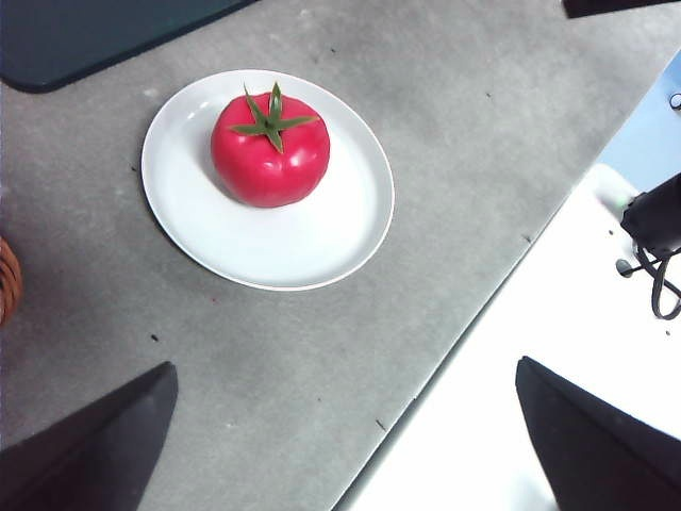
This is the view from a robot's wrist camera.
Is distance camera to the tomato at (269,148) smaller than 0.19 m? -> No
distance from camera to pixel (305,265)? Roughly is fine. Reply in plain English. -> Estimated at 0.35 m.
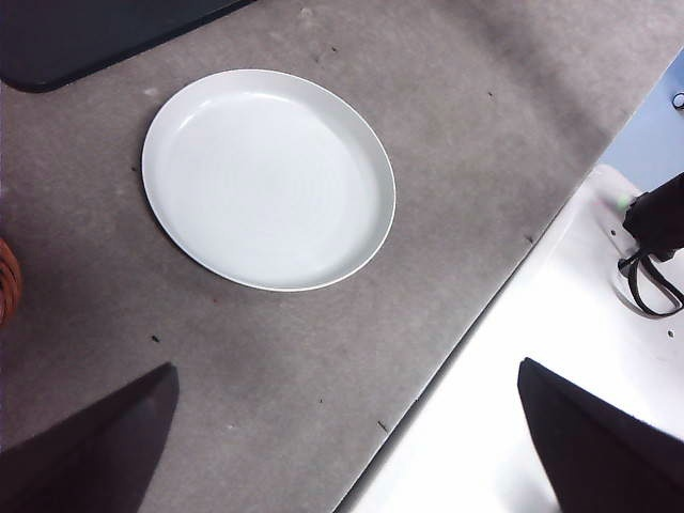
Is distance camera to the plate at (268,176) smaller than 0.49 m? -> Yes
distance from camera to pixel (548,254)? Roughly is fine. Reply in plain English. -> Estimated at 0.44 m.
